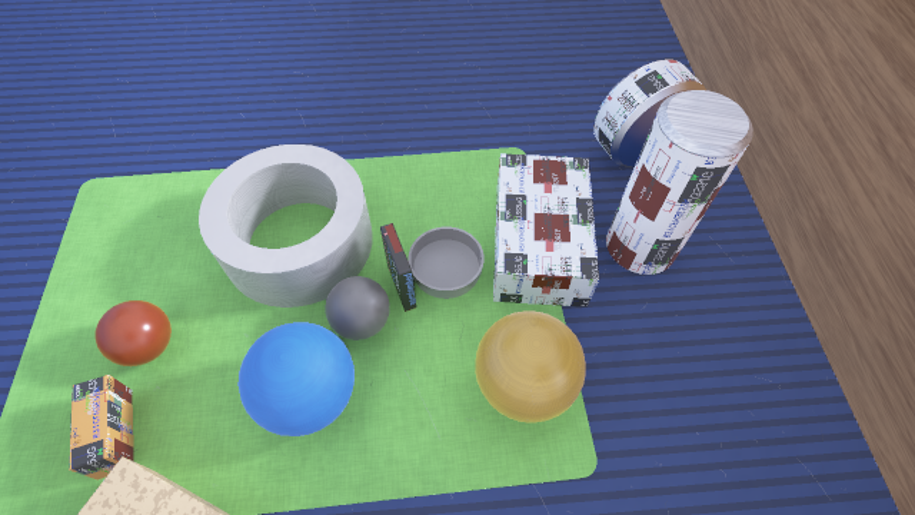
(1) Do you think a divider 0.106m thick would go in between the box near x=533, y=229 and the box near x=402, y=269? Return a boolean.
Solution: False
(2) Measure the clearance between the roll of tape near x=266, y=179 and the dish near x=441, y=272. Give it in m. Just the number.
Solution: 0.032
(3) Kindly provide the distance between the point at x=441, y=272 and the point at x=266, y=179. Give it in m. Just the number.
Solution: 0.148
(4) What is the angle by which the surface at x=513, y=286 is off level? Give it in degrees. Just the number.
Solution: 90
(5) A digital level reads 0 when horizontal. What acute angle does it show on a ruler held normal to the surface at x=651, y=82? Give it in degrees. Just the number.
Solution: 71
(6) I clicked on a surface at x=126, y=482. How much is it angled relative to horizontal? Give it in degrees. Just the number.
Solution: 0
